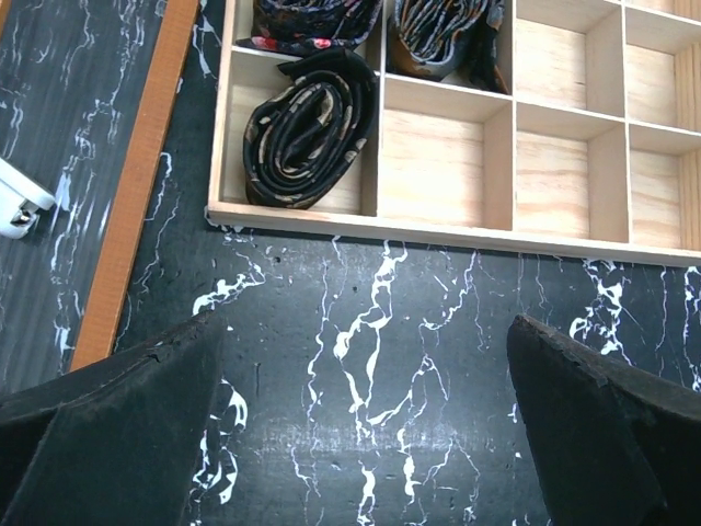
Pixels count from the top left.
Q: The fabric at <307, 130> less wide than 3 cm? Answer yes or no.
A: no
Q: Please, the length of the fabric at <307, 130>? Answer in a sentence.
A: The maximum extent of the fabric at <307, 130> is roughly 11.3 cm.
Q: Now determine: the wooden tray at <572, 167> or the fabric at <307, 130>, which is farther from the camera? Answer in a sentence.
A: Given the wooden tray at <572, 167> and the fabric at <307, 130>, the farther one from the lens is the wooden tray.
